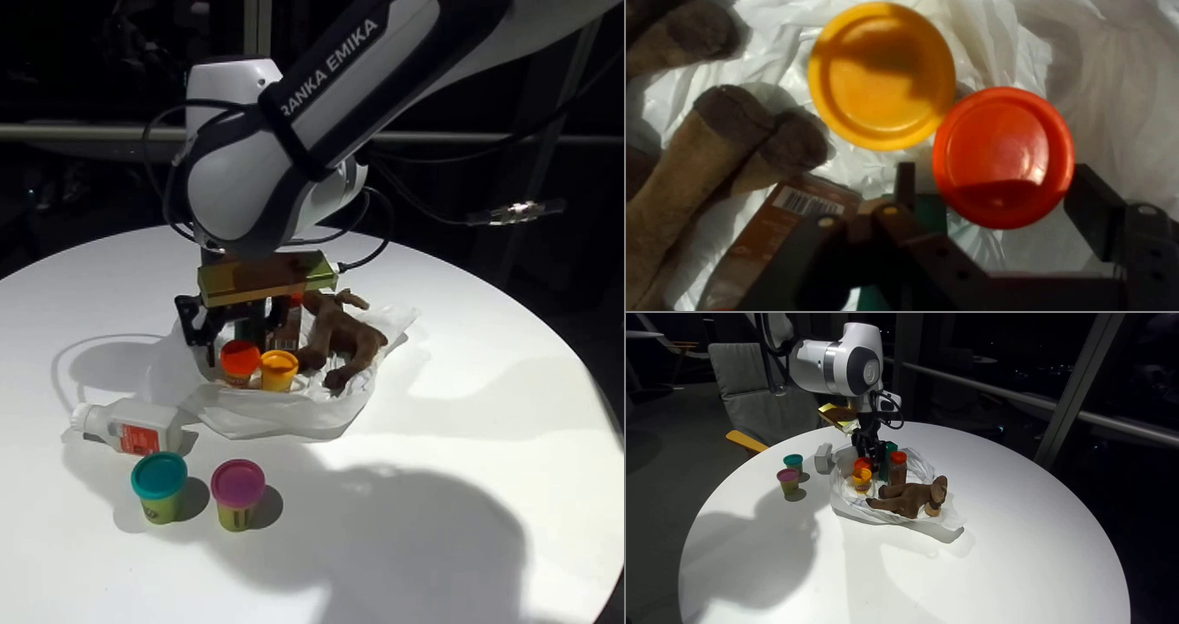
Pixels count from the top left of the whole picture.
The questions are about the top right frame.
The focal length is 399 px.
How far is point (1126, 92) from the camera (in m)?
0.152
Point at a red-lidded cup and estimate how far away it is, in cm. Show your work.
Location: (1002, 149)
Edge pixels: (1003, 87), (1003, 230)
Size in the image = 230 - 87 = 143 px
True size ≈ 5.1 cm
Distance = focal length * true size / size in the image = 399 * 5.1 / 143 = 14.2 cm
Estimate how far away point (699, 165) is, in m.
0.160
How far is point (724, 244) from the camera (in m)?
0.217
